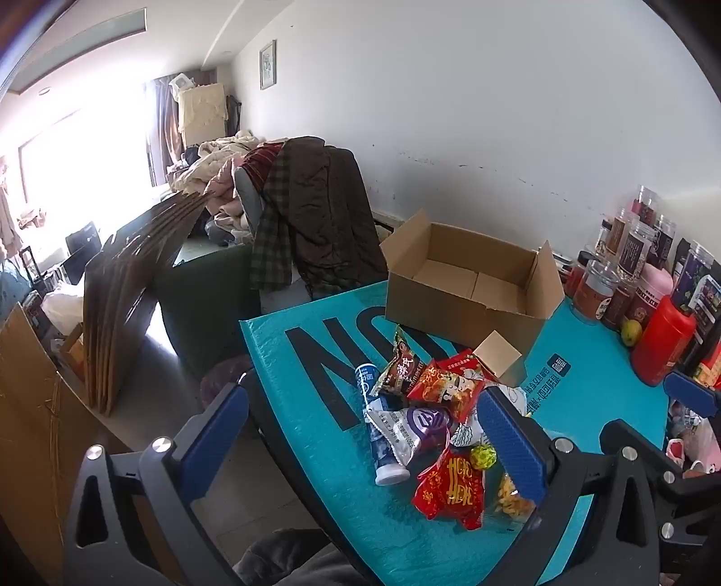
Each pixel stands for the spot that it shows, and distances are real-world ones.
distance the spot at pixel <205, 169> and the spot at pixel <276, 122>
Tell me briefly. About 59.4cm.
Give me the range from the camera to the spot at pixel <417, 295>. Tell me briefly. Estimated at 37.8cm.
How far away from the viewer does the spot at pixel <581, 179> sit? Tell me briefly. Its depth is about 46.5cm.
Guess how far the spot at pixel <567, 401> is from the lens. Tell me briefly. It's about 29.3cm away.
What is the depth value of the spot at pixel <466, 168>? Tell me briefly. The spot at pixel <466, 168> sits about 73.6cm away.
